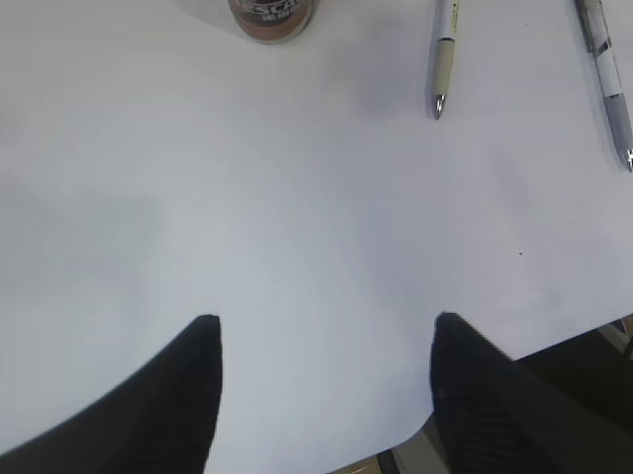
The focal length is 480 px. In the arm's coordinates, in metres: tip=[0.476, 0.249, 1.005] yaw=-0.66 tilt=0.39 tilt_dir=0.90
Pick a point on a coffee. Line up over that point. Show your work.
Coffee: at (269, 20)
Going straight down, the gripper lands at: (320, 271)
Offset right in the image ~ -0.033 m
Offset up in the image ~ 0.159 m
Image right, in the arm's axes = (cos(yaw), sin(yaw)) = (cos(-0.66), sin(-0.66)) = (0.790, -0.613)
Image up, in the arm's axes = (-sin(yaw), cos(yaw)) = (0.613, 0.790)
Move = offset right * image right + offset up * image up = -0.033 * (0.790, -0.613) + 0.159 * (0.613, 0.790) = (0.071, 0.146) m
Goal = tip + move = (0.476, 0.249) + (0.071, 0.146) = (0.547, 0.395) m
Length of the move = sqrt(0.071**2 + 0.146**2) = 0.162 m
Lined up to begin with (within 0.02 m)? 0.162 >= 0.02, so no
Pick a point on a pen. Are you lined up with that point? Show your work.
Pen: at (614, 104)
Going straight down, the gripper lands at: (320, 271)
Offset right in the image ~ 0.207 m
Offset up in the image ~ 0.120 m
Image right, in the arm's axes = (cos(yaw), sin(yaw)) = (cos(-0.66), sin(-0.66)) = (0.790, -0.613)
Image up, in the arm's axes = (-sin(yaw), cos(yaw)) = (0.613, 0.790)
Move = offset right * image right + offset up * image up = 0.207 * (0.790, -0.613) + 0.120 * (0.613, 0.790) = (0.237, -0.032) m
Goal = tip + move = (0.476, 0.249) + (0.237, -0.032) = (0.713, 0.217) m
Length of the move = sqrt(0.237**2 + (-0.032)**2) = 0.239 m
Lined up (within 0.02 m)? 0.239 >= 0.02, so no
